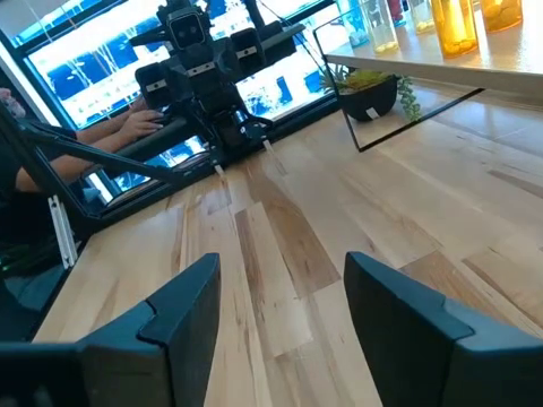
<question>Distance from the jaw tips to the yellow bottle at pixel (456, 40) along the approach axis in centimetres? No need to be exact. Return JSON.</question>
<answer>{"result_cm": 17}</answer>
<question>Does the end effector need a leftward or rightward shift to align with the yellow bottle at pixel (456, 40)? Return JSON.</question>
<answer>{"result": "right"}</answer>
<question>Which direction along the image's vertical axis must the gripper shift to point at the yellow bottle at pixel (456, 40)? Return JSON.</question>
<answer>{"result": "up"}</answer>
